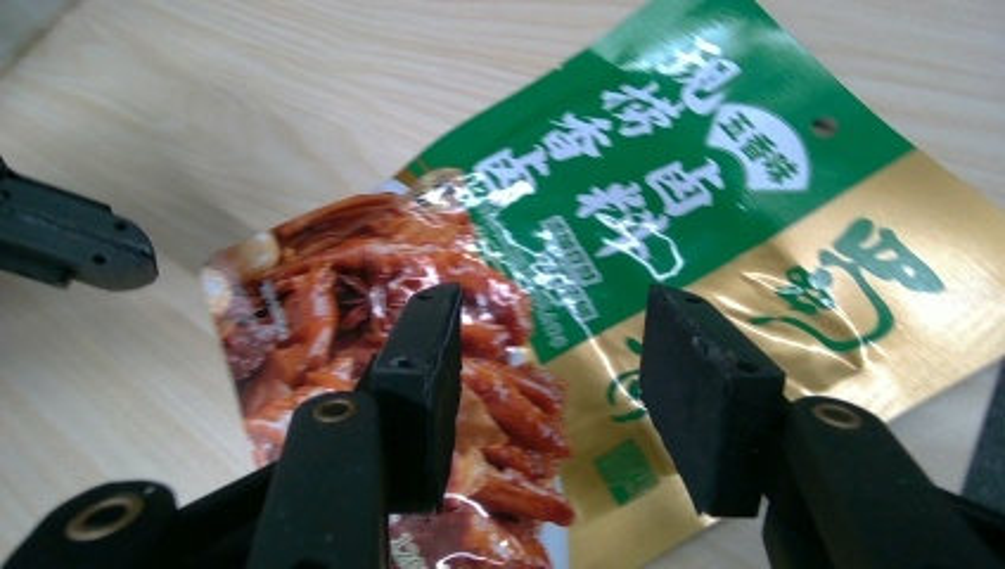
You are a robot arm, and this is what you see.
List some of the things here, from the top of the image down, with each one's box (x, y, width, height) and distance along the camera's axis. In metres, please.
1. green snack packet: [204, 0, 801, 567]; 0.175 m
2. black plastic part: [640, 284, 145, 233]; 0.092 m
3. black plastic part: [358, 284, 104, 228]; 0.087 m
4. black plastic part: [247, 394, 142, 175]; 0.064 m
5. black plastic part: [782, 398, 218, 171]; 0.064 m
6. black plastic part: [5, 481, 170, 88]; 0.065 m

